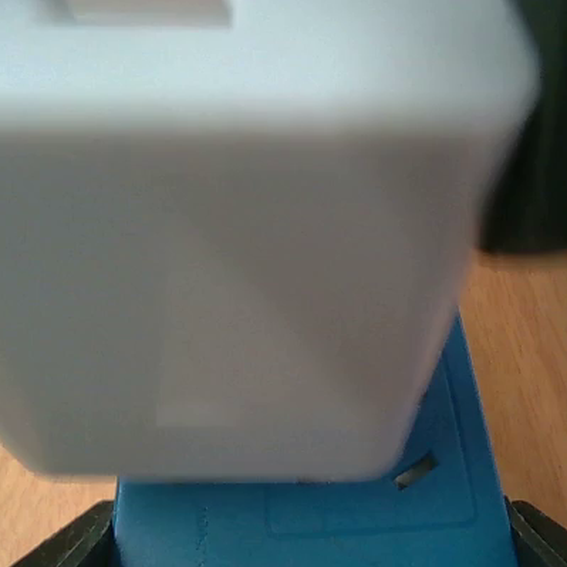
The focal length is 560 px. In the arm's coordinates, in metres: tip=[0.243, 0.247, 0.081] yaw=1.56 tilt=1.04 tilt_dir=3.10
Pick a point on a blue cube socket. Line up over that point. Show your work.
Blue cube socket: at (405, 553)
Where the gripper would land: (312, 533)
Gap right in the image ≈ 0.013 m
Gap up in the image ≈ -0.007 m
Image right, in the arm's axes = (cos(yaw), sin(yaw)) = (cos(1.56), sin(1.56)) = (0.011, 1.000)
Image up, in the arm's axes = (-sin(yaw), cos(yaw)) = (-1.000, 0.011)
Move = gap right * image right + gap up * image up = 0.013 * (0.011, 1.000) + (-0.007) * (-1.000, 0.011) = (0.007, 0.013) m
Target = tip + move = (0.243, 0.247) + (0.007, 0.013) = (0.250, 0.260) m
Length of the move = sqrt(0.007^2 + 0.013^2) = 0.015 m
Lined up already (within 0.02 m)? 0.015 < 0.02, so yes
